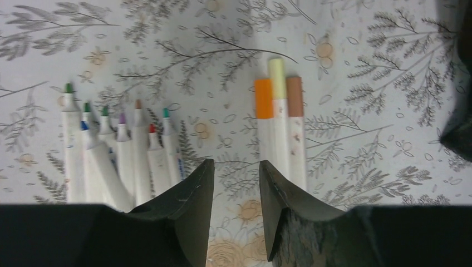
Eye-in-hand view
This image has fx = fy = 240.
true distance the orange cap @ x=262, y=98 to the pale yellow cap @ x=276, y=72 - 0.02 m
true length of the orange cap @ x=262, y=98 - 0.03 m
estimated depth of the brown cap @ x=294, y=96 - 0.19 m
